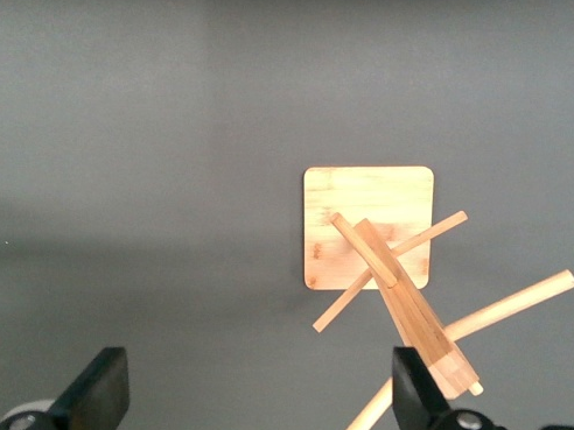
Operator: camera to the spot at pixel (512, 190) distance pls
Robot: 57.9 cm
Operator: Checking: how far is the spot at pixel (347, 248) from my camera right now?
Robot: 58.8 cm
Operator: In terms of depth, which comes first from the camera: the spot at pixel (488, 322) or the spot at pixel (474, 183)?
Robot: The spot at pixel (488, 322)
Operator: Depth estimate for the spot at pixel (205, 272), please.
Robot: 60.4 cm
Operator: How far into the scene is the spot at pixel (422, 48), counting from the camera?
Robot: 54.2 cm
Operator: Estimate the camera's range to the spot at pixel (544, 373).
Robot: 63.5 cm
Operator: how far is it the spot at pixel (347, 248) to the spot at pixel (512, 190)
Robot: 22.5 cm
